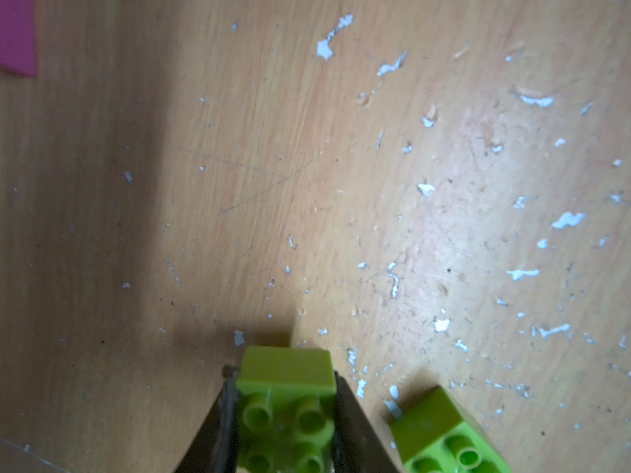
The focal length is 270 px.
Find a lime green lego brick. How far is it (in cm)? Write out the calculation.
Position in the image: (285, 392)
Edge pixels: (238, 409), (333, 409)
Apparent span = 333 − 238 = 95 px
Real span ≈ 2.9 cm
Distance from the camera = focal length × real span / apparent span = 270 × 2.9 / 95 = 8.2 cm
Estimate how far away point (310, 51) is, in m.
0.097
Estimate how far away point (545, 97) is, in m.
0.095
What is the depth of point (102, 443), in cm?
13.8
